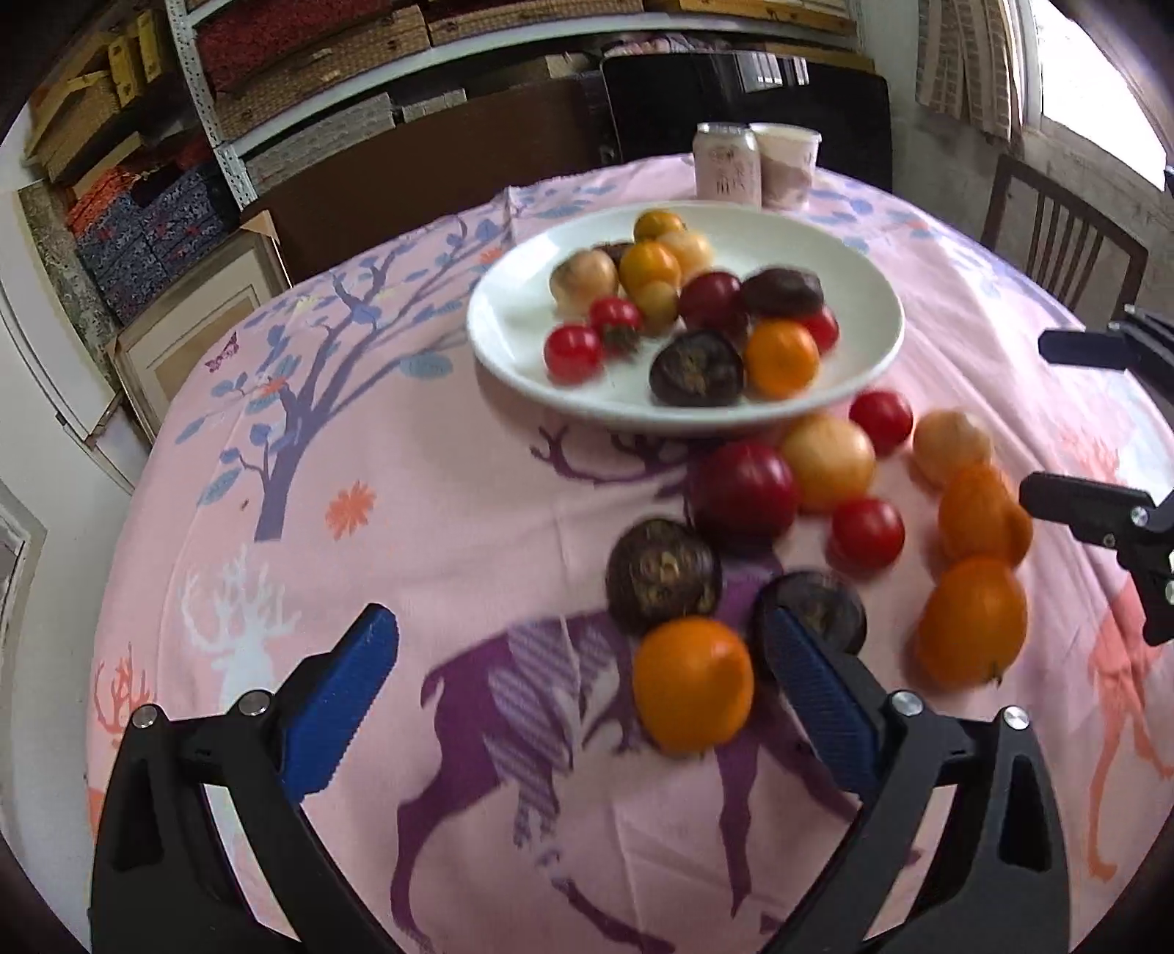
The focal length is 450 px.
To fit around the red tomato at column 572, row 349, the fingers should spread 3 centimetres.
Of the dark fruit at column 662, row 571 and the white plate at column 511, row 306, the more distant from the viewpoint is the white plate.
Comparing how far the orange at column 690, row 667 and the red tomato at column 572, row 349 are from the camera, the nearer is the orange.
